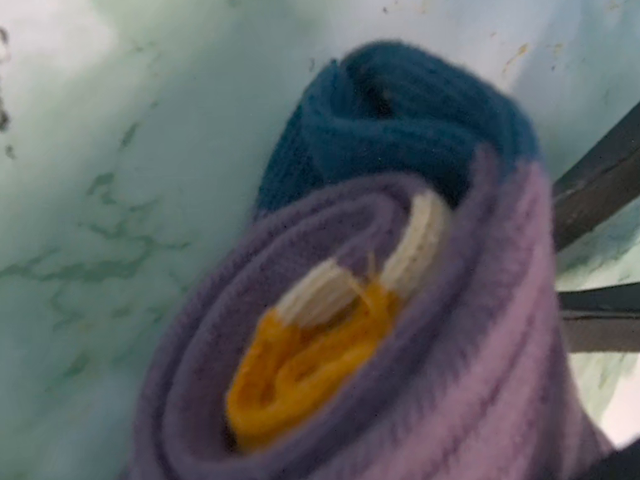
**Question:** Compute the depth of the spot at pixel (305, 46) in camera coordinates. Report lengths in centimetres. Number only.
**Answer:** 9.2

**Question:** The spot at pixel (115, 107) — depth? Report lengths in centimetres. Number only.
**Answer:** 7.8

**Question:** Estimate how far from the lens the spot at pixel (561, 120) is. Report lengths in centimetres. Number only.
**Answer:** 13.1

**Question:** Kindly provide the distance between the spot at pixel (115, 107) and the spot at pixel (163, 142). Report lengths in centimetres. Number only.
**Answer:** 0.8

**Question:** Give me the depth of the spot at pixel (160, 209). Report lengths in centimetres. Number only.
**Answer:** 8.3

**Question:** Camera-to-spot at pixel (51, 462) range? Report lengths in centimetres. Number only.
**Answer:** 8.0

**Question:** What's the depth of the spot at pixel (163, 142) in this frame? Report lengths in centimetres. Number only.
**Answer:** 8.2

